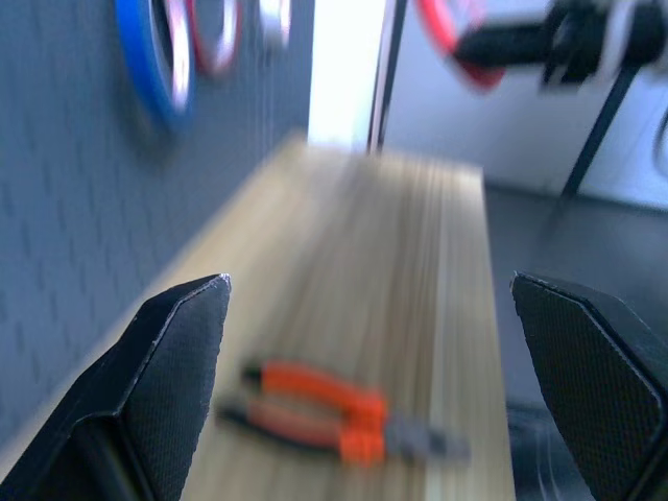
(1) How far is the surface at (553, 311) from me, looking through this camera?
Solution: ~8.5 centimeters.
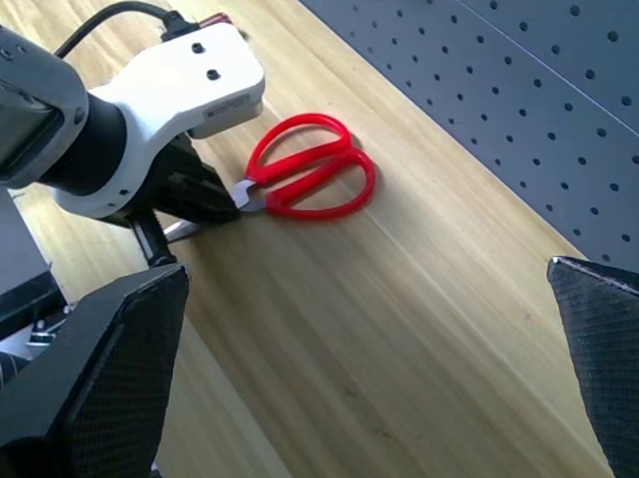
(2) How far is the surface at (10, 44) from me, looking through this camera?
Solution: ~20.9 centimeters.
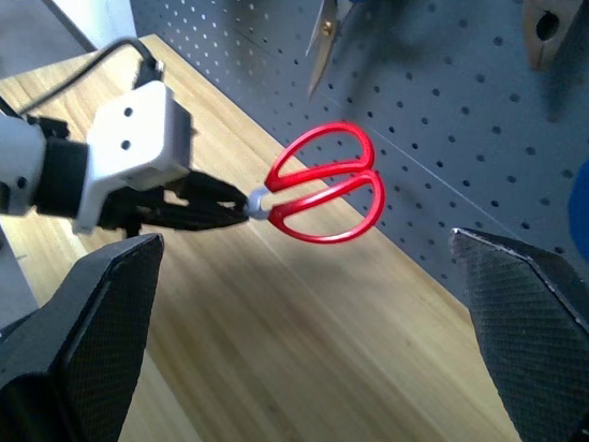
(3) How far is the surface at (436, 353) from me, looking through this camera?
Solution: ~33.9 centimeters.
